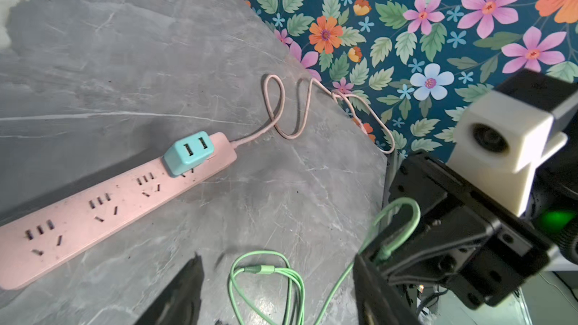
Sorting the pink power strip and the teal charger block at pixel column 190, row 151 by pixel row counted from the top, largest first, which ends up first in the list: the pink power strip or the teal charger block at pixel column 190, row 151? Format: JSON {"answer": "the pink power strip"}
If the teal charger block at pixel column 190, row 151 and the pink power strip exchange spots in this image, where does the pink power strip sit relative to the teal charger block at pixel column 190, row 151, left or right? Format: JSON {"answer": "right"}
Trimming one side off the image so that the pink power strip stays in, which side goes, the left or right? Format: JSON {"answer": "right"}
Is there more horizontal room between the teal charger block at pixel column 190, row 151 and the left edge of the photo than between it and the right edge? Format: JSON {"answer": "no"}
